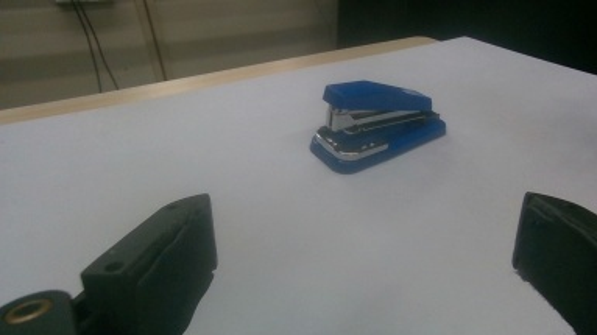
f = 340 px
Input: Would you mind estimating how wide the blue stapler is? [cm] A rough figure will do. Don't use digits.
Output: Seven centimetres.
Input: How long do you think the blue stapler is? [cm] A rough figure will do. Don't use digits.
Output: Eleven centimetres.
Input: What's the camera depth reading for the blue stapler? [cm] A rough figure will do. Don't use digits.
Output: Thirty centimetres.
